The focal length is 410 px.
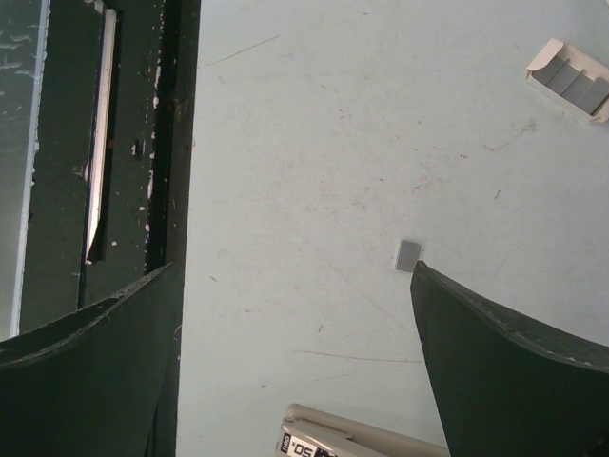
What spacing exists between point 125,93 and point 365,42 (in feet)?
0.70

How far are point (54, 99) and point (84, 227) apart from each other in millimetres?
125

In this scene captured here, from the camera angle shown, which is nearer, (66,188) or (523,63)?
(523,63)

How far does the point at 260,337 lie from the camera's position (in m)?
0.32

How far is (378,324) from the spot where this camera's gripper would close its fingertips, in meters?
0.18

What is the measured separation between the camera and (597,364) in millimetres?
66

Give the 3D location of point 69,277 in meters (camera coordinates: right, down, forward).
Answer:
(-0.202, 0.042, 0.349)

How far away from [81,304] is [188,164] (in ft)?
0.49

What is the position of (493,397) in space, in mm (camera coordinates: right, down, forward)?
(41, 36, 88)

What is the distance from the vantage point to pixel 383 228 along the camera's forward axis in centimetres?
31.3

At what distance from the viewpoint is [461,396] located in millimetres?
105

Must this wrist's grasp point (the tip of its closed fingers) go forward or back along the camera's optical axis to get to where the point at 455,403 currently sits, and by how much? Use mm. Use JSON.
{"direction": "back", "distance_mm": 39}

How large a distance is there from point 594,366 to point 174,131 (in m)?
0.36

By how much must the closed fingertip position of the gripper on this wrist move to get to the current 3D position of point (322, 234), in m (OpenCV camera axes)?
(0.017, -0.012, 0.171)

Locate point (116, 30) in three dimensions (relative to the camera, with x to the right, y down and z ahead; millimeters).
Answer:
(-172, -181, 371)

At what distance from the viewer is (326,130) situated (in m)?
0.33

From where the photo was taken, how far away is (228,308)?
32.8 cm

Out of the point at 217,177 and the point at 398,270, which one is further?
the point at 217,177

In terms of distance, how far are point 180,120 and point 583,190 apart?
0.33 m

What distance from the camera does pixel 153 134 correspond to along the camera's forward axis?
35.4cm

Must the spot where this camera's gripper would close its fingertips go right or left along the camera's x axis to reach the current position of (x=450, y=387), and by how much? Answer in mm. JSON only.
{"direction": "right", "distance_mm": 44}

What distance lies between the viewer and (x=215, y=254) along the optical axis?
33.5 centimetres

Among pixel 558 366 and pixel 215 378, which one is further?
pixel 215 378

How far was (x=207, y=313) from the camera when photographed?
13.02 inches

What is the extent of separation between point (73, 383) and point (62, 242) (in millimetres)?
324

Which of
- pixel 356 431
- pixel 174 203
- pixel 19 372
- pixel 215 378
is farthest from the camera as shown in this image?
pixel 174 203

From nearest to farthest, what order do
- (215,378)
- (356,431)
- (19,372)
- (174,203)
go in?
1. (19,372)
2. (356,431)
3. (215,378)
4. (174,203)
